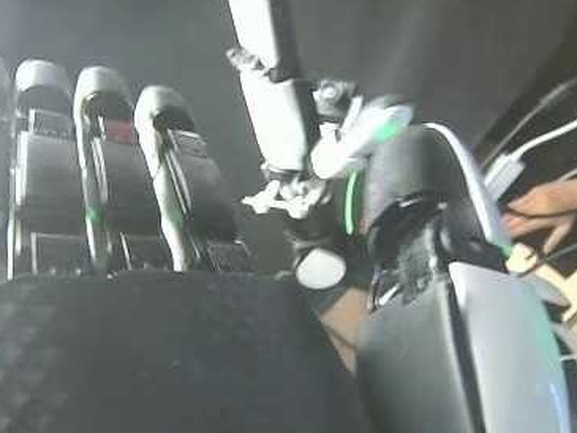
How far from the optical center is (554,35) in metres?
0.896

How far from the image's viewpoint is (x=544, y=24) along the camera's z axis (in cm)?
88.4

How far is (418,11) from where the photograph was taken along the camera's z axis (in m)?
0.855

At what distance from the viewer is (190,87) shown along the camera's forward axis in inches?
32.77

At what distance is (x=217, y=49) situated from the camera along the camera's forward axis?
0.820 m

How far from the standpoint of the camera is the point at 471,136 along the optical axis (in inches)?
38.01
